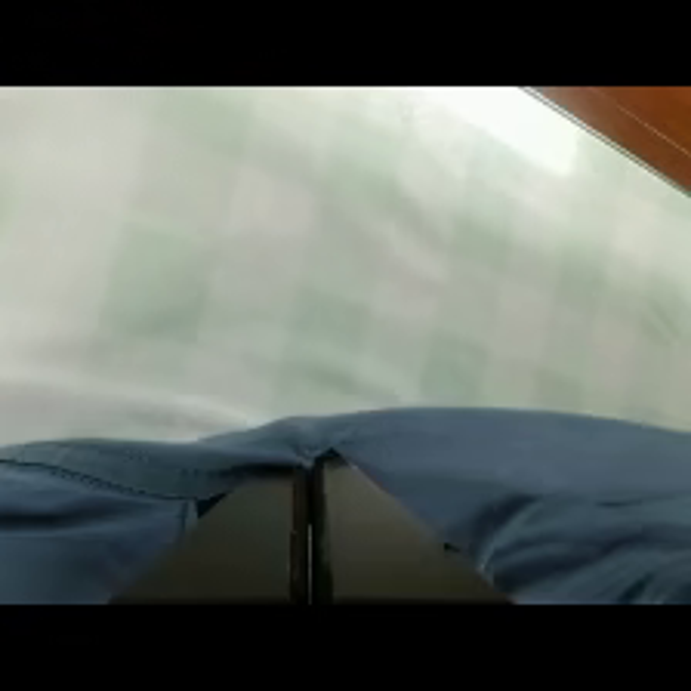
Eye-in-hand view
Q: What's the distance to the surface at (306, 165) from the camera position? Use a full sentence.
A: From the lens, the surface at (306, 165) is about 31.2 cm away.
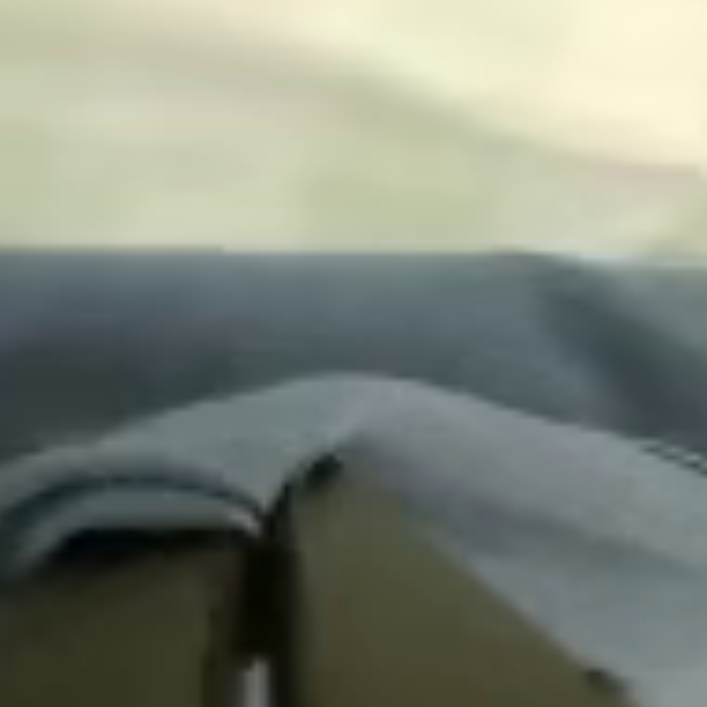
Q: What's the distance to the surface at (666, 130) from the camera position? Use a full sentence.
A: From the lens, the surface at (666, 130) is about 26.9 cm away.
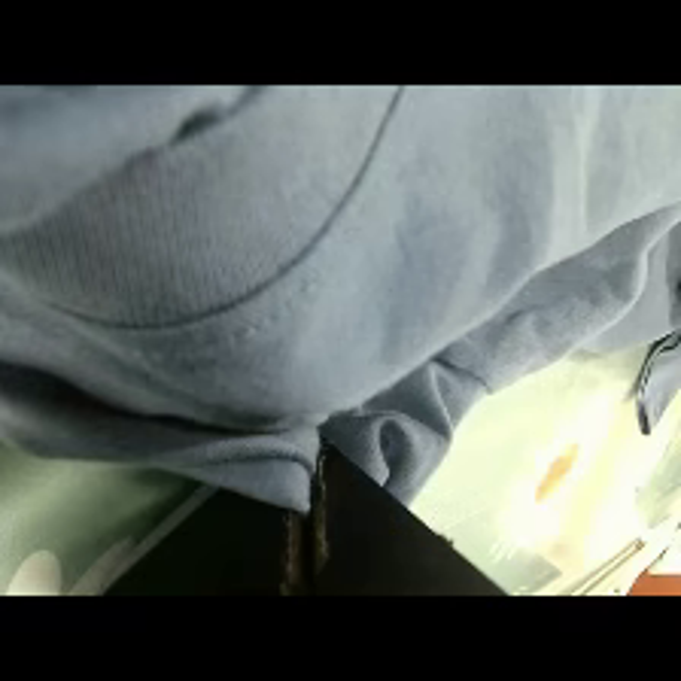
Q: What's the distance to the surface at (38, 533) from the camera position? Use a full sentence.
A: From the lens, the surface at (38, 533) is about 14.9 cm away.
